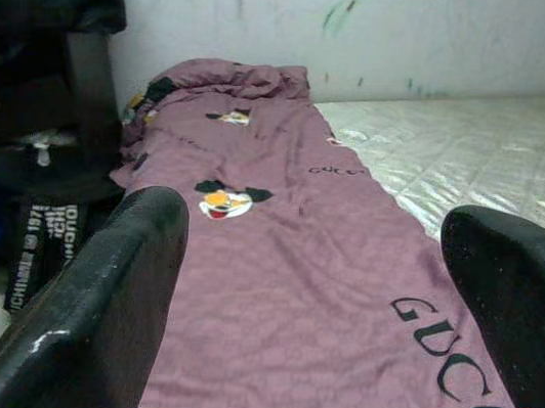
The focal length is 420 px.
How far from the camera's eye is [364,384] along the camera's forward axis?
342 millimetres

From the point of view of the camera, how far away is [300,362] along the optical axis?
366mm

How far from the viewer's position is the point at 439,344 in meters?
0.372

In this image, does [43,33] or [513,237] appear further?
[43,33]

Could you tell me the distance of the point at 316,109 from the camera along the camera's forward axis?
1165mm

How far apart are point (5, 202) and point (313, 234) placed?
2.486ft

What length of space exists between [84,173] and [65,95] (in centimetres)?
19.4

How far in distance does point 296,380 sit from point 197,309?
138 mm

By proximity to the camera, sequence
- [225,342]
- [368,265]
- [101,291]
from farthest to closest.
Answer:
1. [368,265]
2. [225,342]
3. [101,291]

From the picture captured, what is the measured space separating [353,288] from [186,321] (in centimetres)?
18.0

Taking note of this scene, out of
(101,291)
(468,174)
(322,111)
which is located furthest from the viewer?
(322,111)

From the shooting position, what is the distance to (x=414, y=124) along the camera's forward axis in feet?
3.787

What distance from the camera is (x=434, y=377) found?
0.343 metres

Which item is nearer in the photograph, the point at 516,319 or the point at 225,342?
the point at 516,319

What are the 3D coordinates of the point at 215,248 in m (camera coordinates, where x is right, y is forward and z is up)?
(-0.074, 0.547, -0.058)

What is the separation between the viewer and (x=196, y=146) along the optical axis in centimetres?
88.3

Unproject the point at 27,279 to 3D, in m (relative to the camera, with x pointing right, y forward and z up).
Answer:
(-0.535, 0.937, -0.165)

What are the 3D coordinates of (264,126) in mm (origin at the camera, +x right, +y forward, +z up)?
(-20, 1019, 192)

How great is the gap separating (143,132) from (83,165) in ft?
0.790

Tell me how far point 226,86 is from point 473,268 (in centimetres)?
124.9

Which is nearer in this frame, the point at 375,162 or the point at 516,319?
the point at 516,319

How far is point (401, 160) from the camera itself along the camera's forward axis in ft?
2.923

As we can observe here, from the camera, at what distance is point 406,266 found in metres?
0.489
